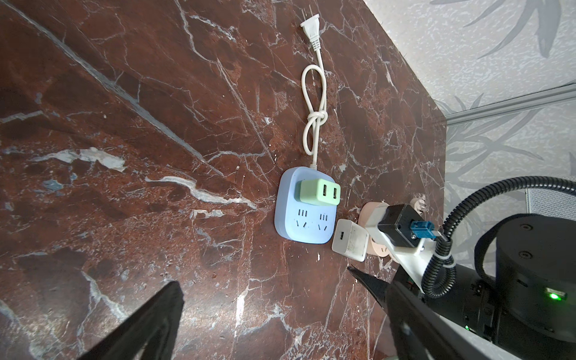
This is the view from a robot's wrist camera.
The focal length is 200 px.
**How far off is the plug located at (351, 235) from the hand's fingertips? Tell me briefly.**
0.271 m in a straight line.

